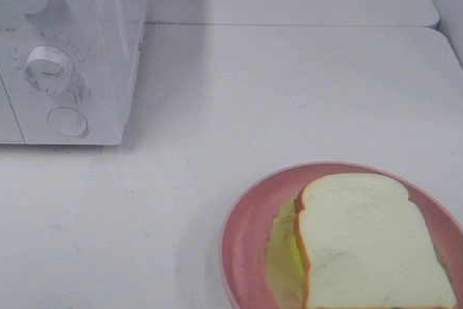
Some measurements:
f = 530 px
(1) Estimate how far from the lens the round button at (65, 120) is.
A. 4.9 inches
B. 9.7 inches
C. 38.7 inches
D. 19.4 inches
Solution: D. 19.4 inches
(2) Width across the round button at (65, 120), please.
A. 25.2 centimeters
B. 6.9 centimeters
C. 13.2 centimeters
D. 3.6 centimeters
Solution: D. 3.6 centimeters
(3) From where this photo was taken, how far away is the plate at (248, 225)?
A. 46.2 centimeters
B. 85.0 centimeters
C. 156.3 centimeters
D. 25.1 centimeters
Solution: A. 46.2 centimeters
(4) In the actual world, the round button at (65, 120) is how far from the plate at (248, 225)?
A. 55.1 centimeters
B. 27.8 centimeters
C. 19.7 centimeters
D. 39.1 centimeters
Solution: C. 19.7 centimeters
